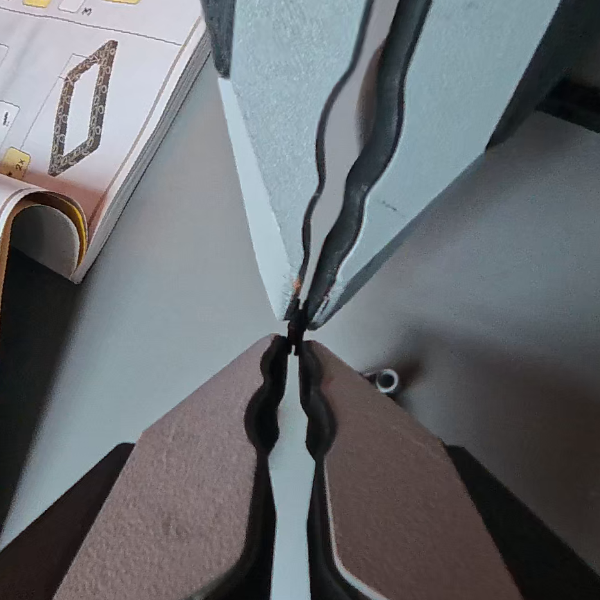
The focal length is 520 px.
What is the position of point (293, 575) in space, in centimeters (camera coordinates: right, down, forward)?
(-0.2, 9.4, 15.9)

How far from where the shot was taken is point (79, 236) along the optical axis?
23.6cm

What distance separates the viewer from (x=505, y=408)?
157mm

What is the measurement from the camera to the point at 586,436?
146 millimetres

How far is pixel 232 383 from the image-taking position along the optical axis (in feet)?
0.36

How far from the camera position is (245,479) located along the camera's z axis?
0.08 m

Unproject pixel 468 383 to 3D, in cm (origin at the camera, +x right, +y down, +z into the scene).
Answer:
(5.4, 2.9, 16.4)

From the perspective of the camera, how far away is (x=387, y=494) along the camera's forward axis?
8.0cm

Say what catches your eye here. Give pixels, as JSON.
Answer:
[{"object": "tiny black pin", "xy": [294, 328]}]

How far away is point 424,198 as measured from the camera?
128 millimetres

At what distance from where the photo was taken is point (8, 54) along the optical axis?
1.049ft
